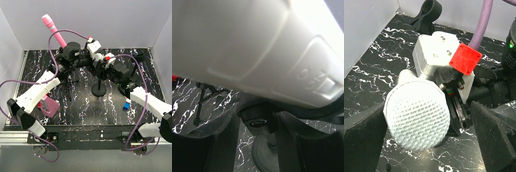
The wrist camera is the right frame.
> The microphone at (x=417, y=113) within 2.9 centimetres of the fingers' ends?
no
